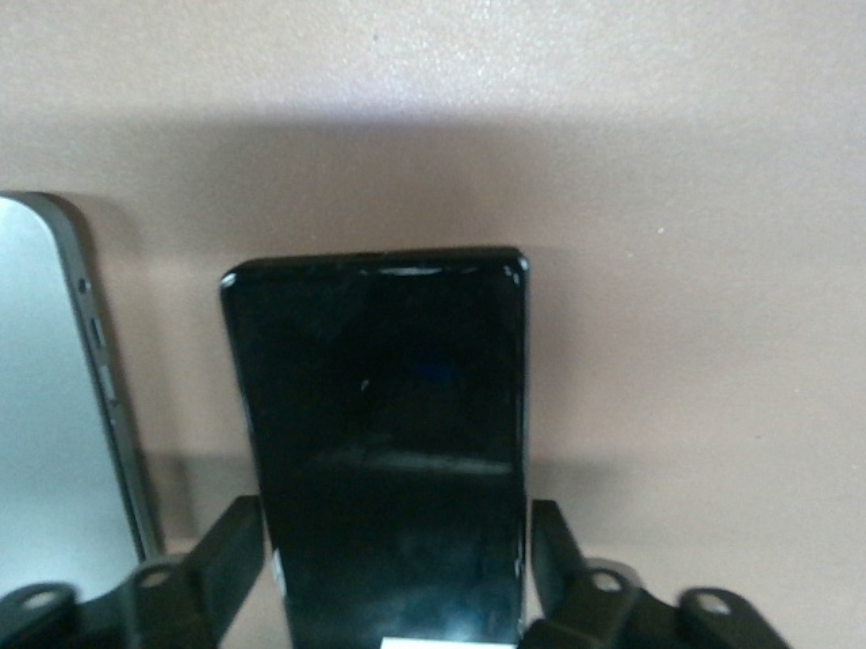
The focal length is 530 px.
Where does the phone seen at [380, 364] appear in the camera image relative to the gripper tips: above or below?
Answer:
above
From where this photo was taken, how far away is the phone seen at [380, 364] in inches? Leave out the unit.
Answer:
4.7
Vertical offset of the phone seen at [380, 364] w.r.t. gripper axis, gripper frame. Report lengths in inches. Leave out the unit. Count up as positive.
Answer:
2.2
